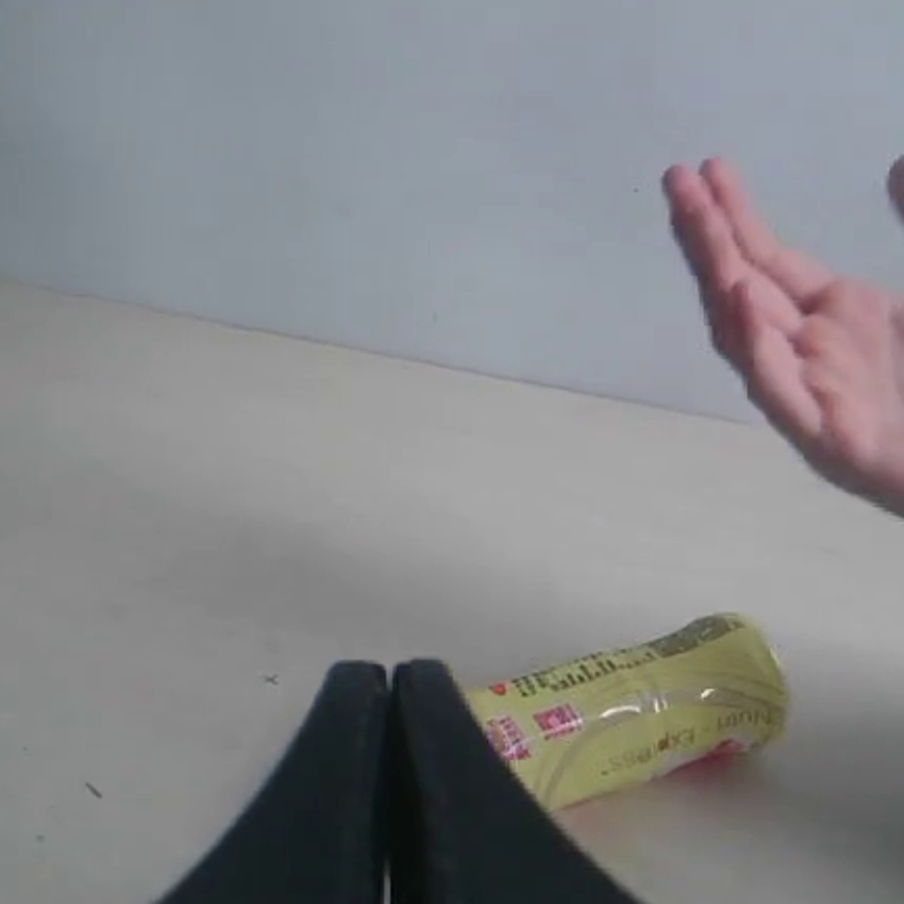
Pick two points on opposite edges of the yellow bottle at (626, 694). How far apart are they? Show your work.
Actual size ~ 5.8 cm
Edges: (613, 649), (652, 777)
Apparent size = sqrt((652 - 613)**2 + (777 - 649)**2) = 134 px
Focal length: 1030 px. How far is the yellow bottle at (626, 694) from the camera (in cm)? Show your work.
Distance = focal length * actual size / apparent size = 1030 * 5.8 / 134 = 44.6 cm
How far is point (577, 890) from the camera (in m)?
0.073
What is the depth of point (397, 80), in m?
0.771
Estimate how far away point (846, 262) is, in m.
0.691
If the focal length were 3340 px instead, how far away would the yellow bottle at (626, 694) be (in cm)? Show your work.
Distance = focal length * actual size / apparent size = 3340 * 5.8 / 134 = 144.6 cm
